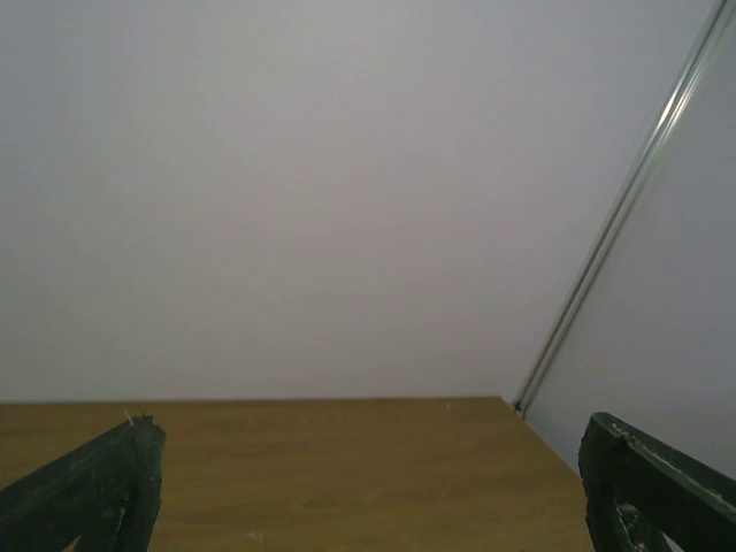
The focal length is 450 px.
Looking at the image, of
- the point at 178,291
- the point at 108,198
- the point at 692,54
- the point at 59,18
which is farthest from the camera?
the point at 692,54

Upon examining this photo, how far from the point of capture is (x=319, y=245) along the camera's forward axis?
0.710 m

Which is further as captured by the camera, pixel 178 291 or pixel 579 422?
pixel 579 422

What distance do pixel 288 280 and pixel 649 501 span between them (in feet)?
2.188

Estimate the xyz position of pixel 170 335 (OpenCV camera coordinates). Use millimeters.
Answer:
(-296, 82, 682)

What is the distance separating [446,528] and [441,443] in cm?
19.0

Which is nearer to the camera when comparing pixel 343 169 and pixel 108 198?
pixel 108 198

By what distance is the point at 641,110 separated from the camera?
831 millimetres

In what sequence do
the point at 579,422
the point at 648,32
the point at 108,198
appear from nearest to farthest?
the point at 108,198 → the point at 648,32 → the point at 579,422

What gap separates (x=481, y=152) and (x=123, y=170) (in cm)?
53.2

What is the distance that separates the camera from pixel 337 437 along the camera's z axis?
2.499ft

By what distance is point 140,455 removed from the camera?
0.088m

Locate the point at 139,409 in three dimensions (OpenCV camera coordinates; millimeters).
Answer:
(-361, 206, 714)

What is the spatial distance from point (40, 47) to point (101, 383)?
452mm

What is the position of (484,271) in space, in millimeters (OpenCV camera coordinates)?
(228, -17, 870)

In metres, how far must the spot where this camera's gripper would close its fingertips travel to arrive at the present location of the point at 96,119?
0.578

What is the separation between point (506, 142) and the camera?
0.753 m

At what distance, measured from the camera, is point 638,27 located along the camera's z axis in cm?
74.3

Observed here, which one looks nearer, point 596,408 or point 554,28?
point 554,28

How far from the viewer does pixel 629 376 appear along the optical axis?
34.21 inches

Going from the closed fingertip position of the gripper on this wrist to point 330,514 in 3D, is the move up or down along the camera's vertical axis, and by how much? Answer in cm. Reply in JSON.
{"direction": "down", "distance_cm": 28.6}

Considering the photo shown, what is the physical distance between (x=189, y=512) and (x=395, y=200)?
52.1 cm

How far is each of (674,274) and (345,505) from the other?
706mm

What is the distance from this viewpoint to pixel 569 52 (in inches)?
28.24

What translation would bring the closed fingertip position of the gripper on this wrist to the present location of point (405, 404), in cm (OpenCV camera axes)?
(7.8, 21.6, 81.9)

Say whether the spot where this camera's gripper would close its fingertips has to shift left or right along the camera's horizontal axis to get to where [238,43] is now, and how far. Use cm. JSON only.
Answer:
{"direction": "left", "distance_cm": 15.6}

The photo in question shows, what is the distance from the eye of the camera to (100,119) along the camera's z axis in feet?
1.721
